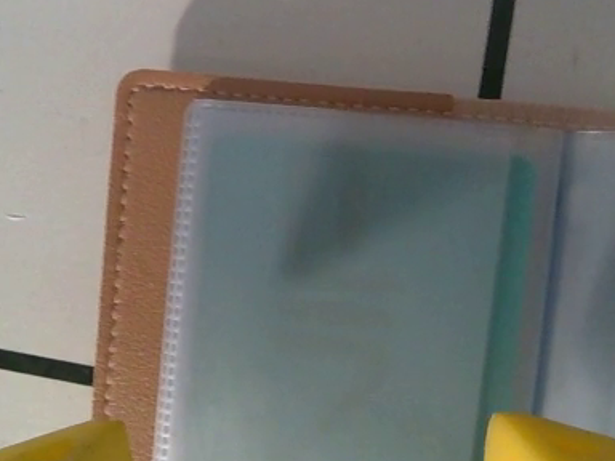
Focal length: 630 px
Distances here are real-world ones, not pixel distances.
Distance (the point at [399, 372], the point at [122, 79]) - 7.2 centimetres
lens-to-point at [484, 140] distance - 10.4 centimetres
distance the point at [534, 428] to the point at [606, 439] - 0.9 centimetres
